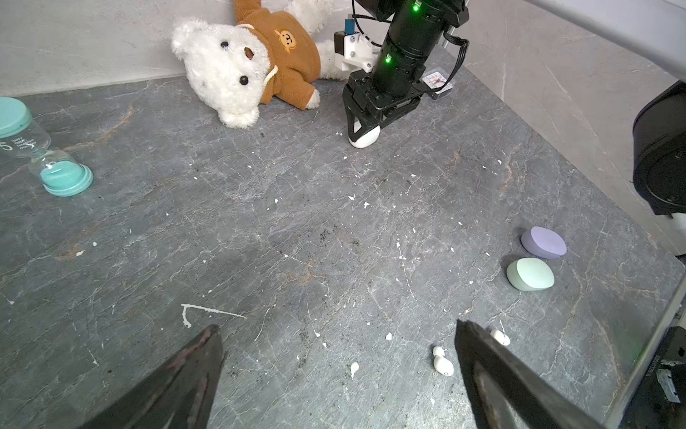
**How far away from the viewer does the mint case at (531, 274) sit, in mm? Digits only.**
335

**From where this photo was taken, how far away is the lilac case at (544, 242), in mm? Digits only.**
369

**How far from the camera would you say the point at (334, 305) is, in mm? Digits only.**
287

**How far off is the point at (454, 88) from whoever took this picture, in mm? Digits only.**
594

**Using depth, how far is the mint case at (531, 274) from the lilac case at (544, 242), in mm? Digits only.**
69

